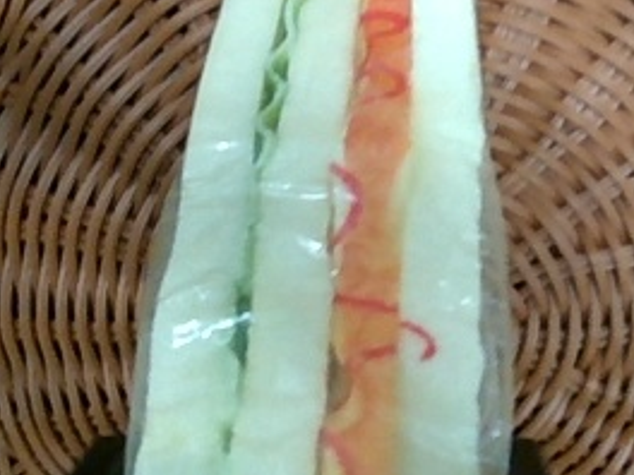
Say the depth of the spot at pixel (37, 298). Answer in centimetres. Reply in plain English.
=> Seen from the camera, the spot at pixel (37, 298) lies at a depth of 22.8 centimetres.
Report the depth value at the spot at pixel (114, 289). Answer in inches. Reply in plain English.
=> Looking through the camera, the spot at pixel (114, 289) is about 8.9 inches away.
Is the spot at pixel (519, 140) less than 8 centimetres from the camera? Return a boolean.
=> false
